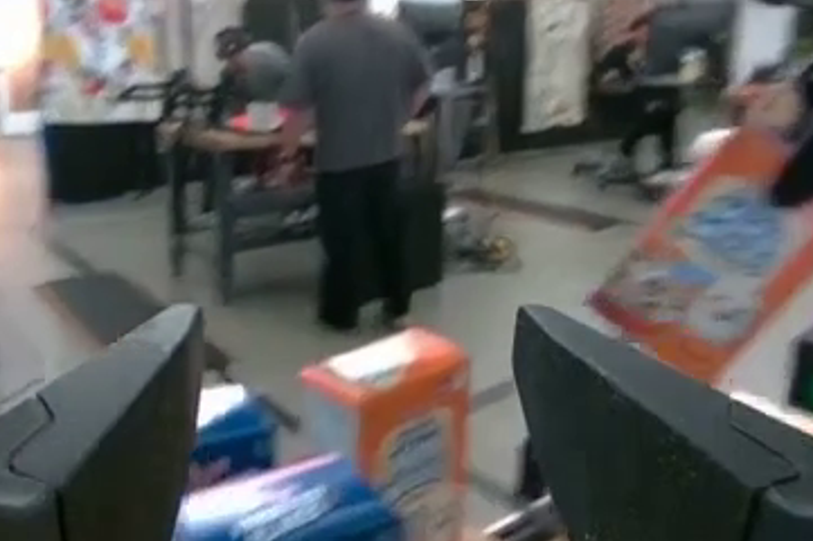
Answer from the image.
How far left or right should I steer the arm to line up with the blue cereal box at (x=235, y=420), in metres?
0.037 m left, roughly.
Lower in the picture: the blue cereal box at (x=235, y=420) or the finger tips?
In the picture, the blue cereal box at (x=235, y=420) appears lower than the finger tips.
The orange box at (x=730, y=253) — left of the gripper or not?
no
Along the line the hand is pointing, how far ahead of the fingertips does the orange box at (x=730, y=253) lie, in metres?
Around 0.246 m to go.
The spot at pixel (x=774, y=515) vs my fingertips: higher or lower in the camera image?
In the camera image, the spot at pixel (x=774, y=515) appears lower than the fingertips.
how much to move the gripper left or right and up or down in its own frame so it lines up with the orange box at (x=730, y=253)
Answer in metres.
You'd move 0.208 m right and 0.090 m down.
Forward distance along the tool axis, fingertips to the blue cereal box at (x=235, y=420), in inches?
5.9 in forward.
